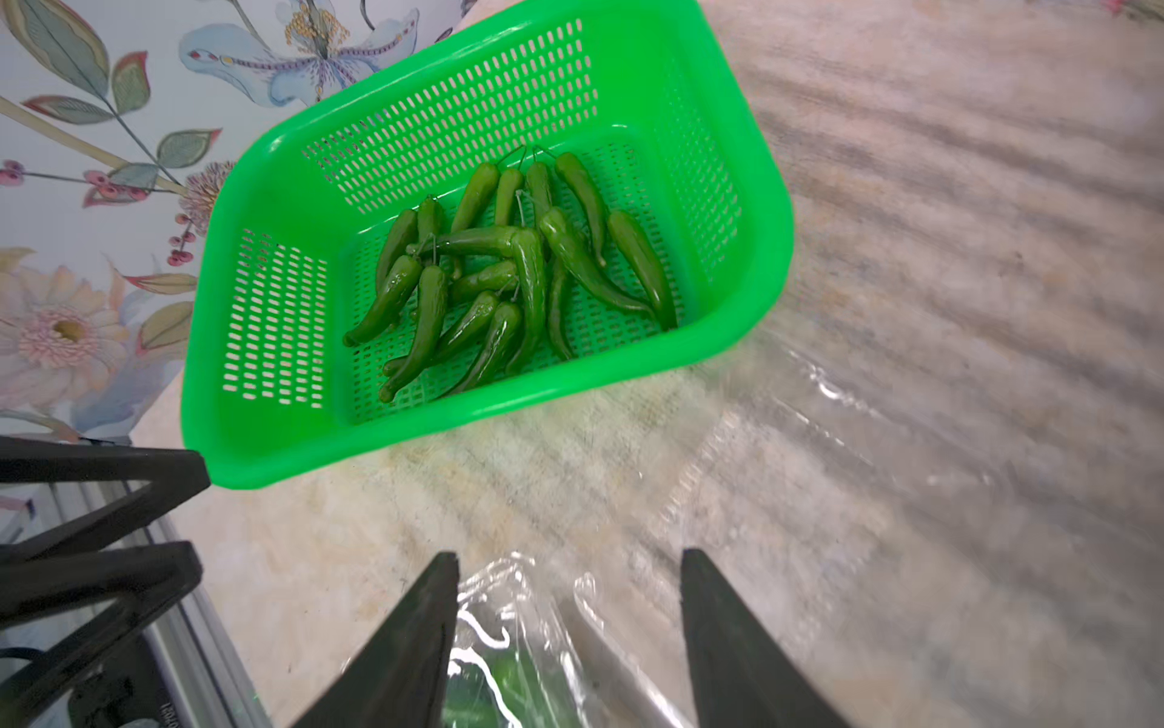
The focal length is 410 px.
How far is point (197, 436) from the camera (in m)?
0.250
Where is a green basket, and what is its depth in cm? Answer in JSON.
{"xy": [604, 79], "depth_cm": 31.1}
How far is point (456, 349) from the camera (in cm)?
29.9
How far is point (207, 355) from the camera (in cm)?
27.3
